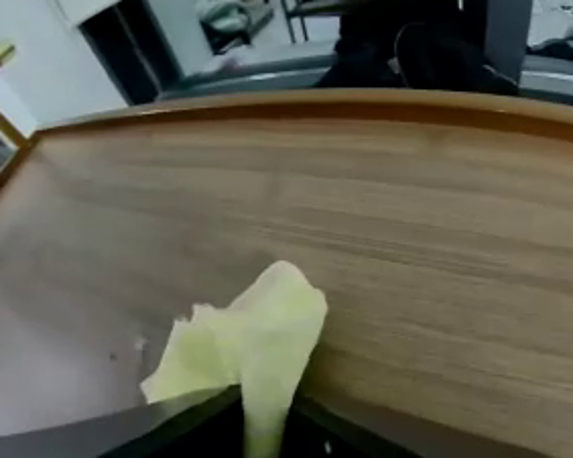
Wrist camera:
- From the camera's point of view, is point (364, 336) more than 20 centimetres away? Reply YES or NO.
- NO.
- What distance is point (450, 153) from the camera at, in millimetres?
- The depth is 143 millimetres.
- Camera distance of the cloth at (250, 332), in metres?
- The camera is 0.113 metres from the cloth at (250, 332).
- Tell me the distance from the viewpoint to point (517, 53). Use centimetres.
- I'd estimate 41.5 centimetres.
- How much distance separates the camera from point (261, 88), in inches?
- About 28.5 inches from the camera.
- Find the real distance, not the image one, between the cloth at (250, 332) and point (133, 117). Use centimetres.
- roughly 23.6 centimetres
